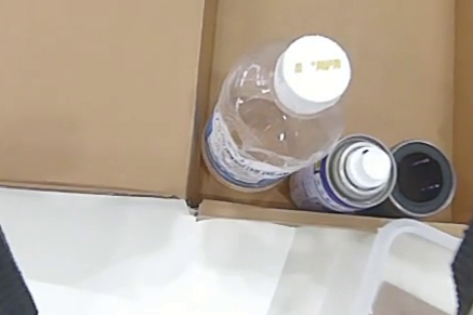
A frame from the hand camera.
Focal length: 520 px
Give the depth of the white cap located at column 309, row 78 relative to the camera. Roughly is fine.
21 cm
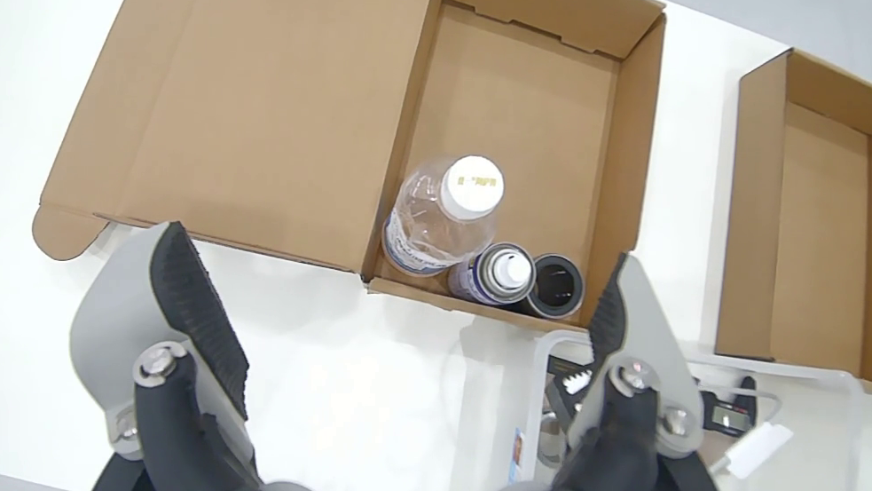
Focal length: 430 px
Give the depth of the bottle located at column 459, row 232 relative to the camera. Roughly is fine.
25 cm
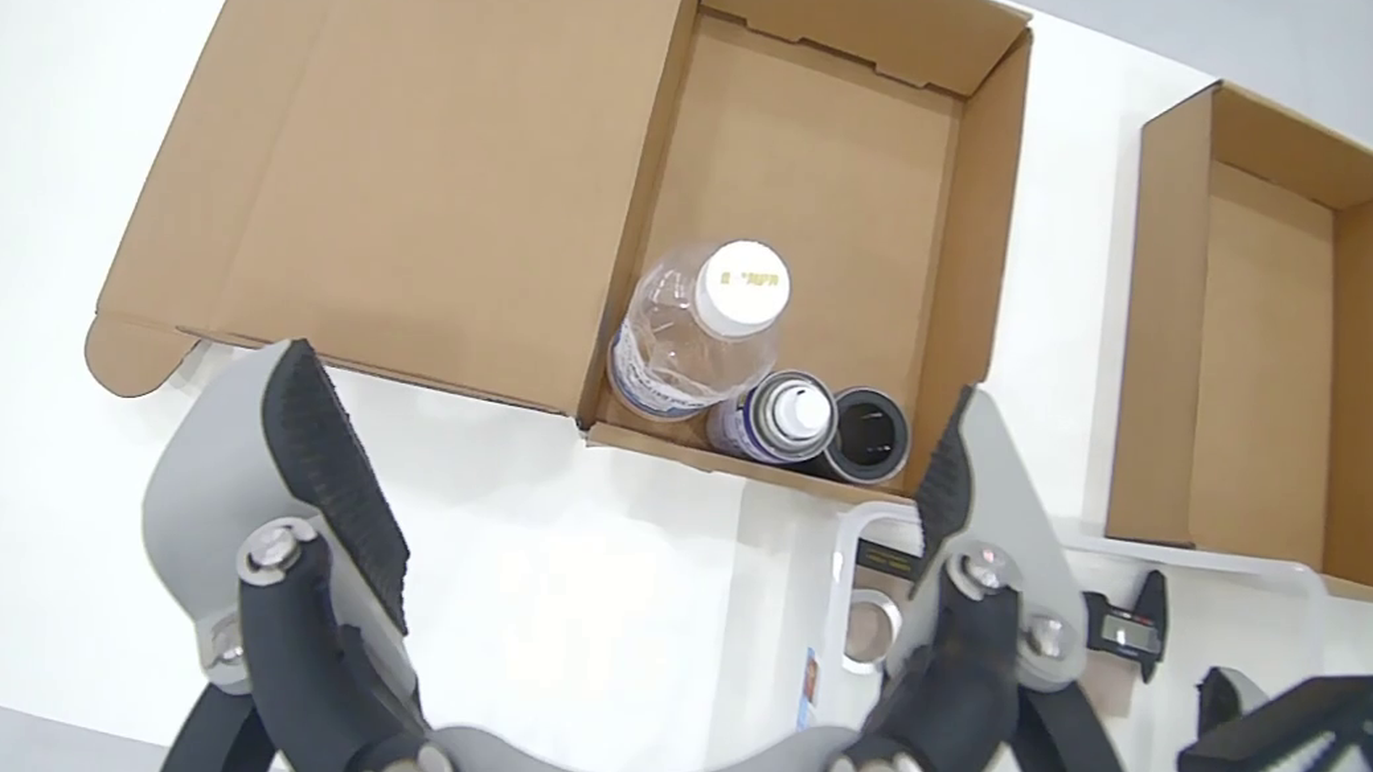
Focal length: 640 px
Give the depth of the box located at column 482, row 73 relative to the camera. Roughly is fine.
35 cm
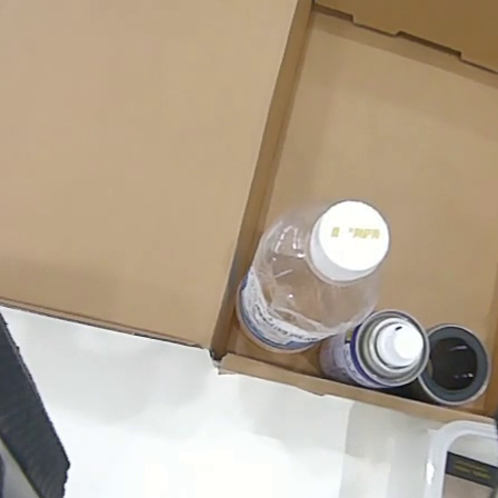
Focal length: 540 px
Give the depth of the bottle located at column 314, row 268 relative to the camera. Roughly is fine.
23 cm
